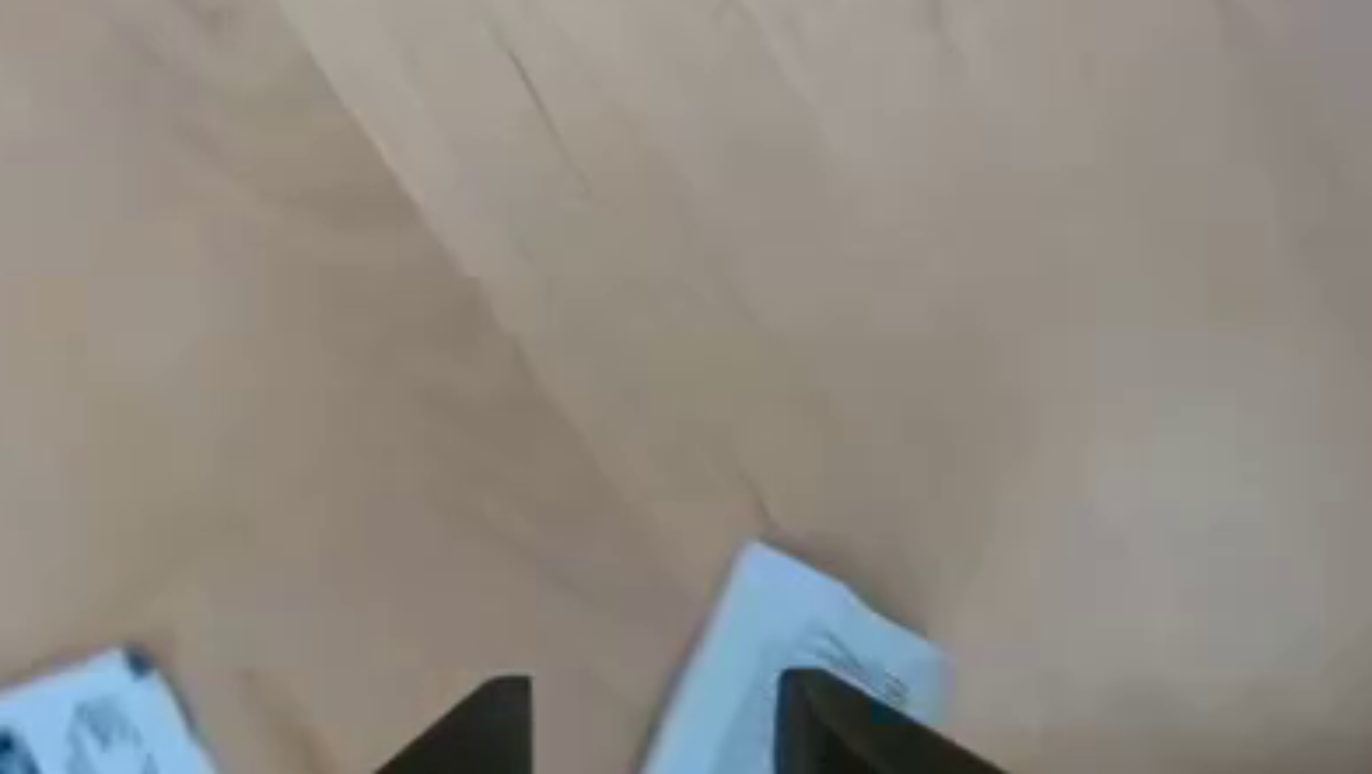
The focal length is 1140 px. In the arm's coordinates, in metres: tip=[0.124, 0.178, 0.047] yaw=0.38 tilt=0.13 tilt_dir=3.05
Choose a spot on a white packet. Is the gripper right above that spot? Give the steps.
White packet: pixel (733, 705)
Going straight down, the gripper lands at: (659, 539)
Error right in the image ≈ 0.012 m
Error up in the image ≈ -0.025 m
Image right, in the arm's axes = (cos(yaw), sin(yaw)) = (cos(0.38), sin(0.38)) = (0.929, 0.371)
Image up, in the arm's axes = (-sin(yaw), cos(yaw)) = (-0.371, 0.929)
Move = error right × image right + error up × image up = 0.012 × (0.929, 0.371) + (-0.025) × (-0.371, 0.929) = (0.020, -0.019) m
Goal = tip + move = (0.124, 0.178) + (0.020, -0.019) = (0.144, 0.159) m
Distance to move = √(0.020² + (-0.019)²) = 0.028 m
Lined up (within 0.02 m)? 0.028 ≥ 0.02, so no
